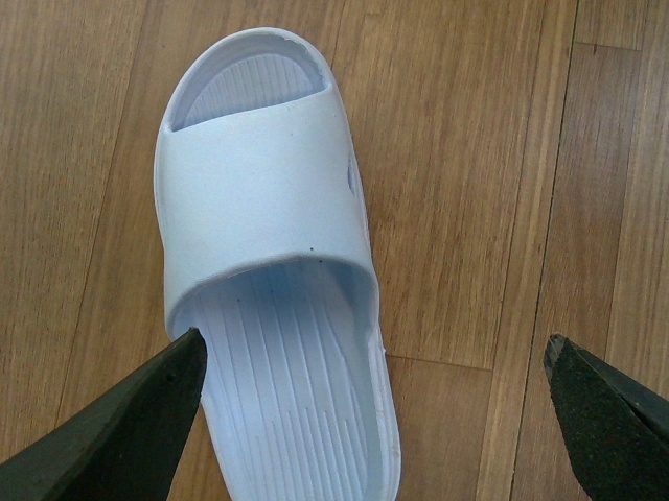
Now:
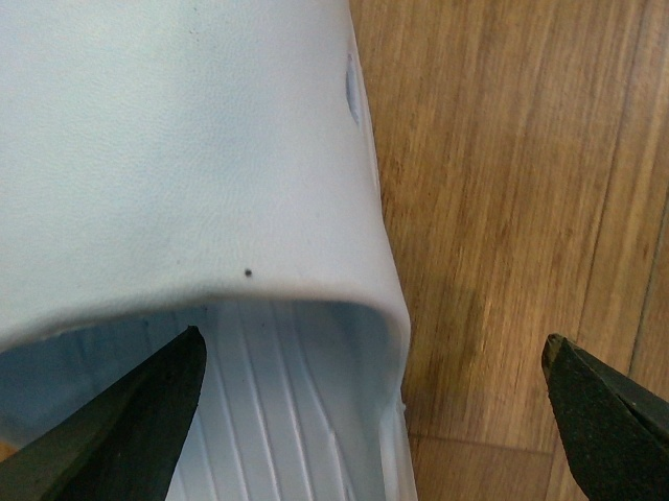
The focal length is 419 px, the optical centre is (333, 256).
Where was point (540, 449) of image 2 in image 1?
[485, 367]
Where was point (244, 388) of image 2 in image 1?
[310, 323]
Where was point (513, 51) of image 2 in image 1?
[459, 139]
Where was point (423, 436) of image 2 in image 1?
[414, 359]
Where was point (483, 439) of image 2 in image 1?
[450, 361]
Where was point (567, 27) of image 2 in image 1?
[487, 127]
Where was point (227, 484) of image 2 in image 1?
[299, 381]
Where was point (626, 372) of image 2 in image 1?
[533, 320]
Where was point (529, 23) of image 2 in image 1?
[467, 124]
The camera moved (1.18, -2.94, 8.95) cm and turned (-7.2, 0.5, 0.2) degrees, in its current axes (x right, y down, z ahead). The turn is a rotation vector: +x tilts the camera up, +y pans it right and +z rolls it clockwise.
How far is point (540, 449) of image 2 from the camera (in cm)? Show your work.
Match in image 1: (485, 367)
Lens distortion: small
Corrected for the turn = (485, 367) rotated by (7.2, -0.5, -0.2) degrees = (477, 311)
Shift in y = 311 - 449 = -138 px
Pixels from centre = 311 - 256 = 55 px
Depth = (focal length * move down - pixels from centre * move ahead) / shift = (419 * (-2.94) - 55 * 8.95) / (-138) = (-1231.86 - 492.25) / (-138) = -1724.11 / (-138) = 12.5 cm
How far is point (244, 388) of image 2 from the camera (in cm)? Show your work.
Match in image 1: (310, 323)
Lens distortion: small
Corrected for the turn = (310, 323) rotated by (7.2, -0.5, -0.2) degrees = (307, 270)
Shift in y = 270 - 388 = -118 px
Pixels from centre = 270 - 256 = 14 px
Depth = (focal length * move down - pixels from centre * move ahead) / shift = (419 * (-2.94) - 14 * 8.95) / (-118) = (-1231.86 - 125.3) / (-118) = -1357.16 / (-118) = 11.5 cm
